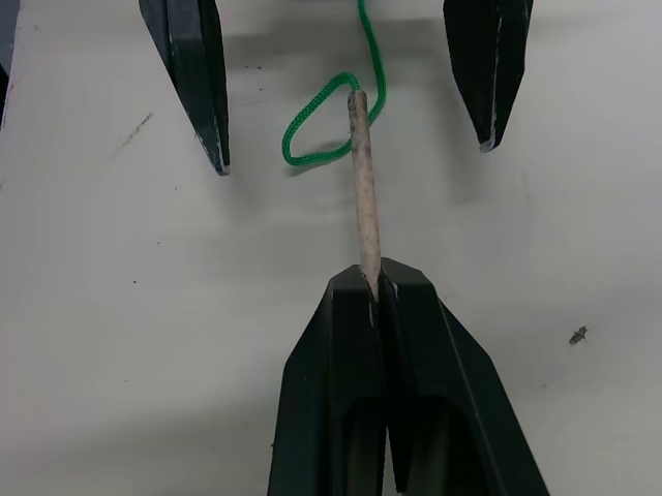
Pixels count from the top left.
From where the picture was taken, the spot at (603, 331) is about 120 millimeters away.
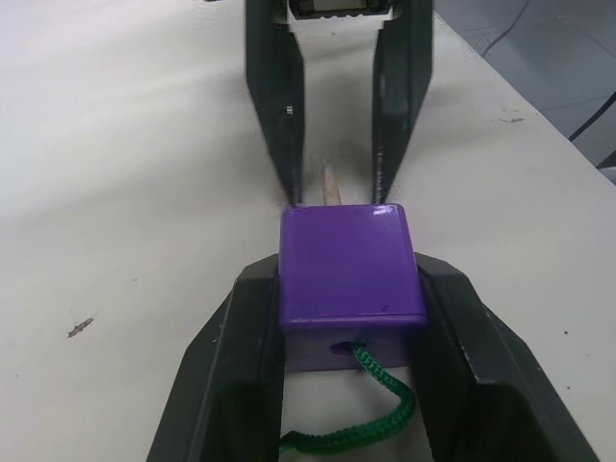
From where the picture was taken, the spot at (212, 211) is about 124 millimeters away.
